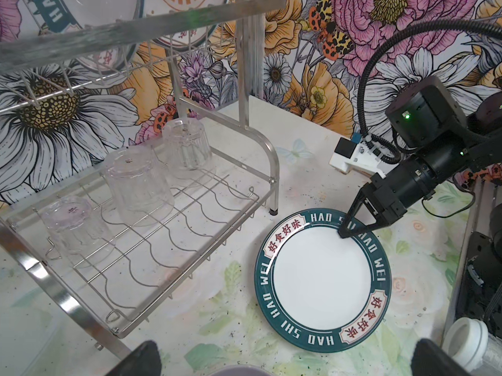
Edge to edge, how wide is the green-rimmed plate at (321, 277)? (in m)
My estimate is 0.200 meters.
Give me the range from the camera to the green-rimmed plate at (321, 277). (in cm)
The camera is 41.1 centimeters from the green-rimmed plate at (321, 277).
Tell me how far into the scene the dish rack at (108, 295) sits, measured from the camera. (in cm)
Around 38.1 centimeters.
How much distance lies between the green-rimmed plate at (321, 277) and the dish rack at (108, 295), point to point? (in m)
~0.318 meters
